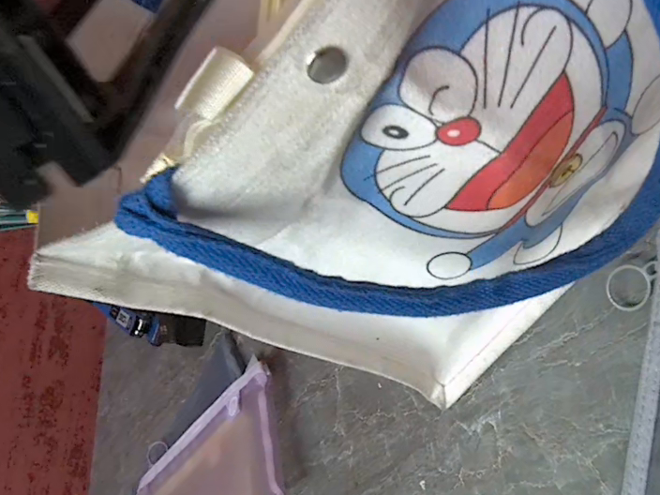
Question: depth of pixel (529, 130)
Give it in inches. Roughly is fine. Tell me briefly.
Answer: Estimated at 10 in.

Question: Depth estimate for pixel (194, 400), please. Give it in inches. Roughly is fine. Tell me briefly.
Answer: Estimated at 26 in.

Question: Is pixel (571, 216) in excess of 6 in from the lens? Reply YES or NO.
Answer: YES

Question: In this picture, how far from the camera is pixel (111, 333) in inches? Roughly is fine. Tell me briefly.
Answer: I'd say 34 in.

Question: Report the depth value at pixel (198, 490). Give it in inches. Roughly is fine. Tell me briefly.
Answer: It's about 22 in away.

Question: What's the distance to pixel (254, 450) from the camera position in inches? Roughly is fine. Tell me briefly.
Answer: About 20 in from the camera.

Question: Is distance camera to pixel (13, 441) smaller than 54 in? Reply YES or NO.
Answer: YES

